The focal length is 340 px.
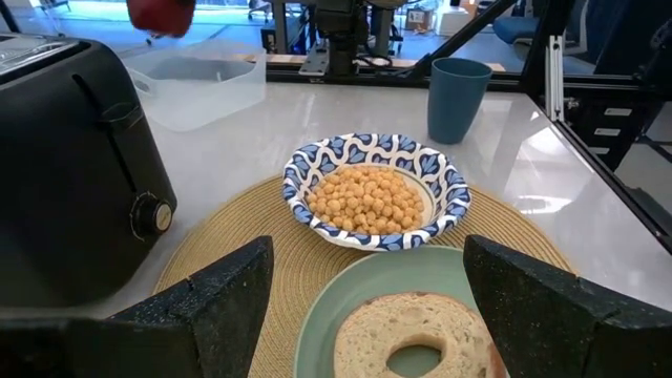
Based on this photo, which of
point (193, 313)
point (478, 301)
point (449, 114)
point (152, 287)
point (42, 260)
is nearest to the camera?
point (193, 313)

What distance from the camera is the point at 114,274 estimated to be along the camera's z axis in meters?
0.268

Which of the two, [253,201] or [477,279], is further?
[253,201]

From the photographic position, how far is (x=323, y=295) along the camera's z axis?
252 mm

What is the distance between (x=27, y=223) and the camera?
210mm

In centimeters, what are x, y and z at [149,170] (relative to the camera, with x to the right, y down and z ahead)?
(-16.4, -1.9, 29.2)

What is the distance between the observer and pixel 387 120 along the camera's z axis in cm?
56.1

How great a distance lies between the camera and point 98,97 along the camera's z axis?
0.231 m

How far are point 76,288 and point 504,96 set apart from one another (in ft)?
2.295

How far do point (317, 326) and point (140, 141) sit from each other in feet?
0.670

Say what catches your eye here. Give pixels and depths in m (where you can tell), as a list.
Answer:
- bagel (414,331): 0.236 m
- clear plastic tub (205,85)

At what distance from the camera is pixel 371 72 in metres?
0.688

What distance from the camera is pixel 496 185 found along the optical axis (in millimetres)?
424

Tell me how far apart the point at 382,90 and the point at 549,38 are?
0.304 m

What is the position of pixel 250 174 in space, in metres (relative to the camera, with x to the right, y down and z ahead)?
(-0.113, -0.023, 0.434)

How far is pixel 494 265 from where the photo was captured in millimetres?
89

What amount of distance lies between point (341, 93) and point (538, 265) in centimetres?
59.8
